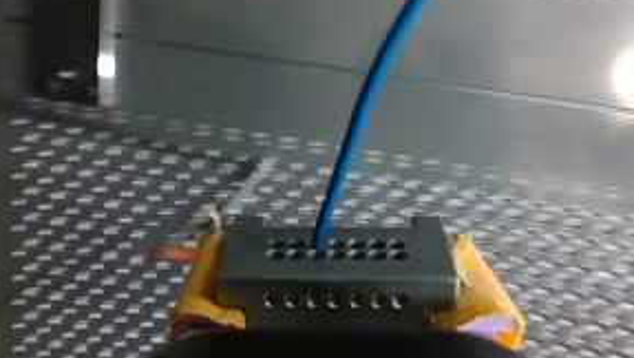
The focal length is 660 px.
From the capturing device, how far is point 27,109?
0.47 m

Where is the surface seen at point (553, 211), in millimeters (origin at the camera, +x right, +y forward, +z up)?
(160, 450, -22)

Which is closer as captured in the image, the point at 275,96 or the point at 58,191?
the point at 275,96

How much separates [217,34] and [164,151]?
0.299 ft

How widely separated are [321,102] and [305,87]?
0.01m

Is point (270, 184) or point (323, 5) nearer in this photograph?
point (323, 5)

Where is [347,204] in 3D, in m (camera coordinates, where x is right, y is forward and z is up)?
(0.022, 0.464, -0.018)

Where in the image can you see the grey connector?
[339, 268]

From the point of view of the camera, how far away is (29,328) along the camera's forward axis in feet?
1.70

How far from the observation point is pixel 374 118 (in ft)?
1.47

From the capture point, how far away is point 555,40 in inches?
16.59

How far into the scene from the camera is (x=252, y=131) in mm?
459

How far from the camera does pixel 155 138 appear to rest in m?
0.47

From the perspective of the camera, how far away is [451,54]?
1.413ft

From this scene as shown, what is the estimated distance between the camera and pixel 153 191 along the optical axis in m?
0.48

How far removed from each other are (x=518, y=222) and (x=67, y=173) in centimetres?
32.0

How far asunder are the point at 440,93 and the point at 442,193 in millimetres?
69

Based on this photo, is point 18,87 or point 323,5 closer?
point 323,5

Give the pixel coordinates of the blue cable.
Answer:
(387,56)

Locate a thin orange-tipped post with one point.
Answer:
(180, 253)
